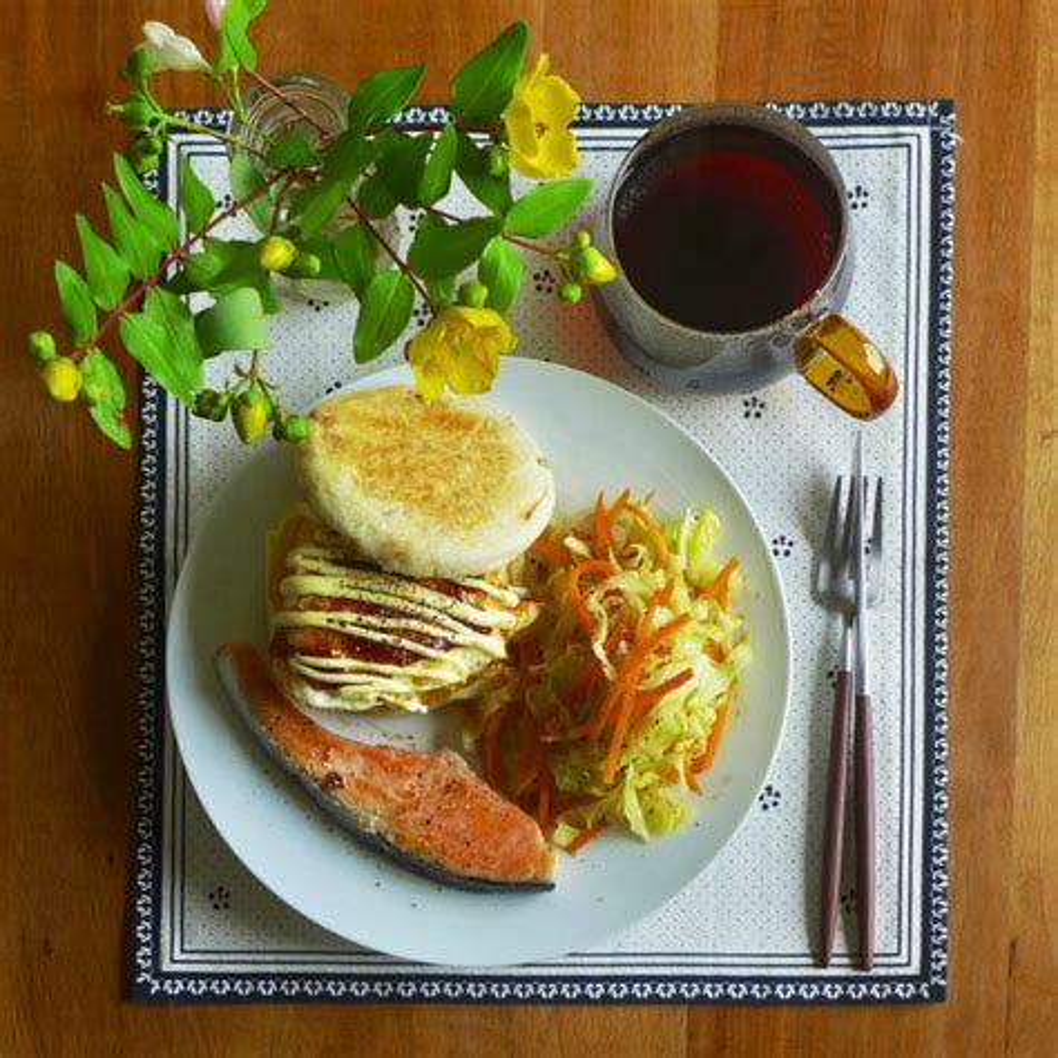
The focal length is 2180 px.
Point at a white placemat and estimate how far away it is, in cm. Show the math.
Pixel: (786, 496)
Opposite edges: (164, 998), (954, 135)
Span in the image = sqrt((954 - 164)**2 + (998 - 135)**2) = 1170 px
Real span ~ 45.8 cm
Distance = focal length * real span / span in the image = 2180 * 45.8 / 1170 = 85.3 cm
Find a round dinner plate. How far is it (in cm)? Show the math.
Pixel: (364, 876)
Opposite edges: (231, 844), (757, 532)
Span in the image = sqrt((757 - 231)**2 + (844 - 532)**2) = 612 px
Real span ~ 23.2 cm
Distance = focal length * real span / span in the image = 2180 * 23.2 / 612 = 82.6 cm
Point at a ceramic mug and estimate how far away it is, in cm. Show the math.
Pixel: (737, 260)
Opposite edges: (655, 126), (860, 418)
Span in the image = sqrt((860 - 655)**2 + (418 - 126)**2) = 357 px
Real span ~ 12.8 cm
Distance = focal length * real span / span in the image = 2180 * 12.8 / 357 = 78.2 cm
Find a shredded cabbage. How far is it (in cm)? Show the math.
Pixel: (617, 672)
Opposite edges: (563, 847), (688, 512)
Span in the image = sqrt((688 - 563)**2 + (847 - 512)**2) = 358 px
Real span ~ 13.3 cm
Distance = focal length * real span / span in the image = 2180 * 13.3 / 358 = 81.0 cm
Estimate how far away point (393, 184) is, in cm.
67.3
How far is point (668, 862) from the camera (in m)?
0.820
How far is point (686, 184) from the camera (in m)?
0.786
